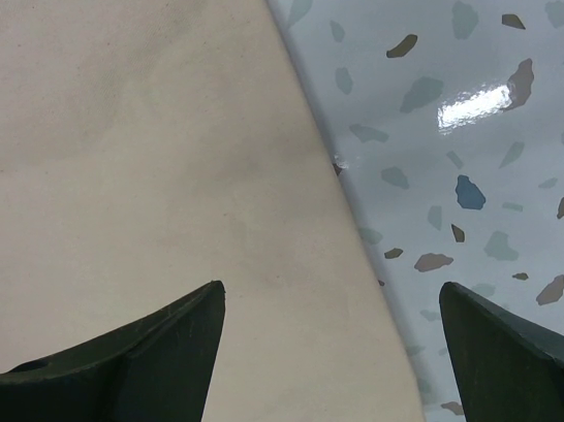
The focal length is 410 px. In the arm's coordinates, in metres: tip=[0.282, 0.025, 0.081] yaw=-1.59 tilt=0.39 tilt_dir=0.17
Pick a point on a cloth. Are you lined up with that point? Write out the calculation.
Cloth: at (163, 168)
Going straight down, the gripper lands at: (343, 211)
Error right in the picture ~ -0.092 m
Error up in the picture ~ 0.021 m
Picture right, in the arm's axes = (cos(yaw), sin(yaw)) = (cos(-1.59), sin(-1.59)) = (-0.019, -1.000)
Picture up, in the arm's axes = (-sin(yaw), cos(yaw)) = (1.000, -0.019)
Move = error right * picture right + error up * picture up = -0.092 * (-0.019, -1.000) + 0.021 * (1.000, -0.019) = (0.023, 0.092) m
Target = tip + move = (0.282, 0.025) + (0.023, 0.092) = (0.305, 0.117) m
Length of the move = sqrt(0.023**2 + 0.092**2) = 0.095 m
Lined up (within 0.02 m)? 0.095 >= 0.02, so no
